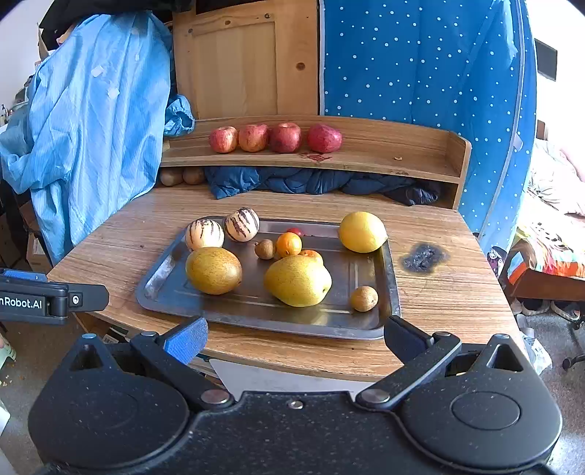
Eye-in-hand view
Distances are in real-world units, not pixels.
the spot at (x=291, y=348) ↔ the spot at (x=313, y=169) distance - 0.36 metres
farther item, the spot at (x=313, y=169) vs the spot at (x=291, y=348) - the spot at (x=313, y=169)
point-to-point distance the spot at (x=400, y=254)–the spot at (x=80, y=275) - 0.48 metres
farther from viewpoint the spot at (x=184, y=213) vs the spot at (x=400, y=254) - the spot at (x=184, y=213)
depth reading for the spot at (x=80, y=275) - 0.32 metres
